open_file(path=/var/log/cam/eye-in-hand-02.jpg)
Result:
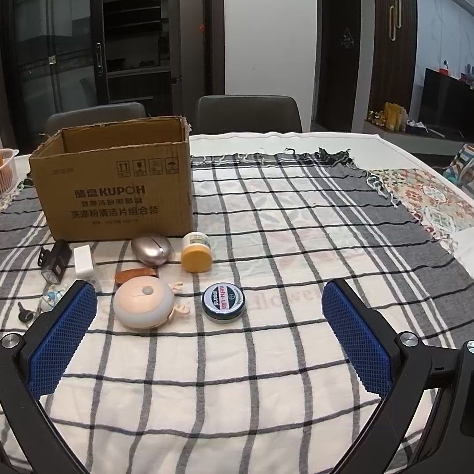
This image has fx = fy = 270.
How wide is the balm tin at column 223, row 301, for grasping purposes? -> About 0.05 meters
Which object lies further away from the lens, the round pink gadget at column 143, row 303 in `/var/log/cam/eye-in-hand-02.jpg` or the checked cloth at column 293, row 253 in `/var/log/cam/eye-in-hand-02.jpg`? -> The checked cloth
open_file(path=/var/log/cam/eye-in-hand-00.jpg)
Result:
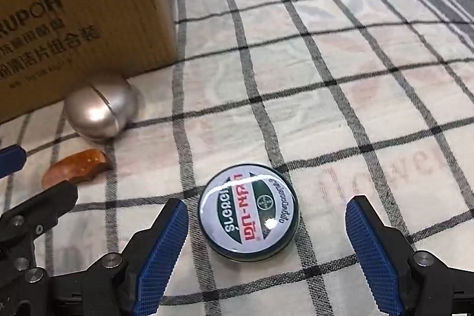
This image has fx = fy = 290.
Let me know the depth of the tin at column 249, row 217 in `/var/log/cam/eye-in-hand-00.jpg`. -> About 0.13 meters
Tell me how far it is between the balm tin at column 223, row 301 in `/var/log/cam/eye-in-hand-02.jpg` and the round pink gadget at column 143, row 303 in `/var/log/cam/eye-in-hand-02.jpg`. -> About 0.09 meters
